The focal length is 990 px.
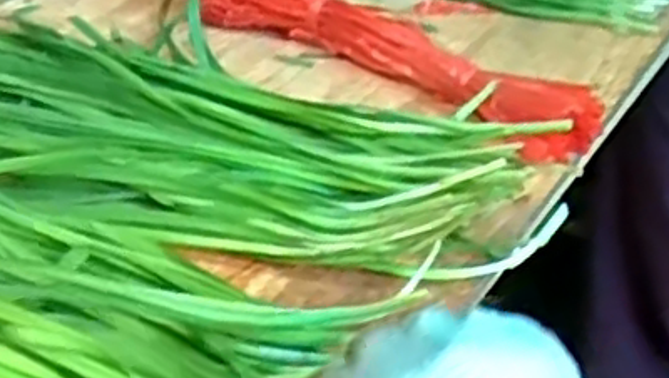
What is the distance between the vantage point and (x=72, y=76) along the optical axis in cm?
58.2

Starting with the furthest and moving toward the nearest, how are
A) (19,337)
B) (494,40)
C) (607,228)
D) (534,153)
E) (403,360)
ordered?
1. (607,228)
2. (494,40)
3. (534,153)
4. (19,337)
5. (403,360)

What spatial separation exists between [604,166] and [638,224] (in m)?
0.078

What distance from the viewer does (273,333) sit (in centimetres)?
43.5

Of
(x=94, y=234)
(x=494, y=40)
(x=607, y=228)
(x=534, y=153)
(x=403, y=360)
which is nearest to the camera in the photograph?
(x=403, y=360)

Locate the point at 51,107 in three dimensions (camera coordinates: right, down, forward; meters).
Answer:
(-0.158, -0.045, 0.559)

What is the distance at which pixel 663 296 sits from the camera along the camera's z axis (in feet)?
3.800

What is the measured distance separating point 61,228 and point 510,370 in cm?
26.6

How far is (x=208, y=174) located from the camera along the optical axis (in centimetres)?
51.9

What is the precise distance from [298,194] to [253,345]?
0.103m

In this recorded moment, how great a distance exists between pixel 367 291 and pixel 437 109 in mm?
190

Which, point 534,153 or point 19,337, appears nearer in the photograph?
point 19,337

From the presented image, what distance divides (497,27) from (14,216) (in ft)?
1.326

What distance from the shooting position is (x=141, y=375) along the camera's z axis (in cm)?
39.7

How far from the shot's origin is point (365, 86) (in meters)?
0.664

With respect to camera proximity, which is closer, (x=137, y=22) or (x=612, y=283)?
(x=137, y=22)

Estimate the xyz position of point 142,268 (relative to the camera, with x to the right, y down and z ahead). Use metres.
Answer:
(-0.090, 0.037, 0.470)

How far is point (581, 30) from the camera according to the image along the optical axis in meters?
0.746

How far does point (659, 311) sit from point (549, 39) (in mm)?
554

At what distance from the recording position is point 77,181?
52.0 cm

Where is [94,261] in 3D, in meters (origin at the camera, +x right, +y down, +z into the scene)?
(-0.113, 0.034, 0.473)

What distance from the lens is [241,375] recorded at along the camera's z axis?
1.349 feet

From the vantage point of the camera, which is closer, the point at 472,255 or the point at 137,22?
the point at 472,255
